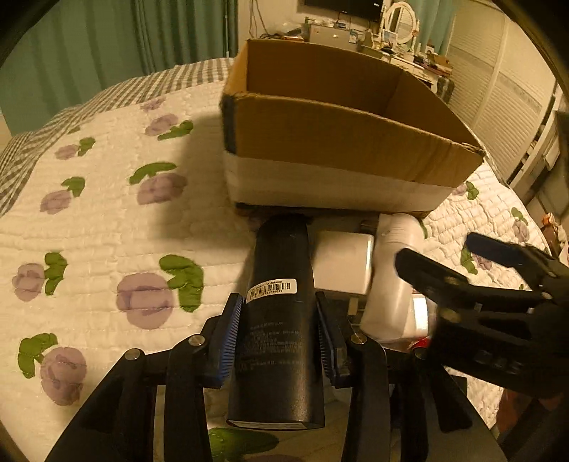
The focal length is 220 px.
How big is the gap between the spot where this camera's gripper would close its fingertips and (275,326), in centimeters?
4.0

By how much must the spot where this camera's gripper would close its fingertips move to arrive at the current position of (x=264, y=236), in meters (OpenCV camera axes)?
(-0.007, -0.039, 0.014)

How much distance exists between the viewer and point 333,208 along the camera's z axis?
0.172m

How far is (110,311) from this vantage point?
0.388 feet

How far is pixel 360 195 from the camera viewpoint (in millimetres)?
154

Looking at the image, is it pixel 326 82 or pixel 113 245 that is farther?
pixel 326 82

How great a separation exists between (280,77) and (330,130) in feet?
0.606

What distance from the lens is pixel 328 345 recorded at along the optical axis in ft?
0.244

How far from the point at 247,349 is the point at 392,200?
0.155 meters

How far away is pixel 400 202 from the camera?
16.4cm

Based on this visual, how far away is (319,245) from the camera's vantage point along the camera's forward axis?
0.565ft

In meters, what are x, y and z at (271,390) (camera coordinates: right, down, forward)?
(-0.002, 0.056, 0.070)

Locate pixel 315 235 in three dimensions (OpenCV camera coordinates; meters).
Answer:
(0.034, -0.006, 0.180)

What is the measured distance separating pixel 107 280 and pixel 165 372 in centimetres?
11.4

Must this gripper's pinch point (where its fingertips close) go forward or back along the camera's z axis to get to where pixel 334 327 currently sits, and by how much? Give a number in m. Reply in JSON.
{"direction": "back", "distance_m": 0.048}

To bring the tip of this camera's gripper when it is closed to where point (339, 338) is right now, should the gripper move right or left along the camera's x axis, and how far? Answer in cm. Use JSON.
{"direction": "right", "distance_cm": 2.5}

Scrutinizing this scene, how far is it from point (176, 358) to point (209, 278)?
92 mm

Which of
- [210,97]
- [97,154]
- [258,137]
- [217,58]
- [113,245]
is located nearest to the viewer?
[258,137]

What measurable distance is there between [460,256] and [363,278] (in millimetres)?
156

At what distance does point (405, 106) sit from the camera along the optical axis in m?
0.212

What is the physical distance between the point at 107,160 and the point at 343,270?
0.286 meters

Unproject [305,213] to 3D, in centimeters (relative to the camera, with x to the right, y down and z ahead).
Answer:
(2.5, -2.5, 17.8)

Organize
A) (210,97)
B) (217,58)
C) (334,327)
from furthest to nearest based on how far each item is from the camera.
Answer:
(217,58) > (210,97) > (334,327)

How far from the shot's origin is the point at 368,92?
23.2 centimetres

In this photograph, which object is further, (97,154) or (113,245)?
(97,154)

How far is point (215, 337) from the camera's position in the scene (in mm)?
77

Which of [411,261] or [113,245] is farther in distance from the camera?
[113,245]
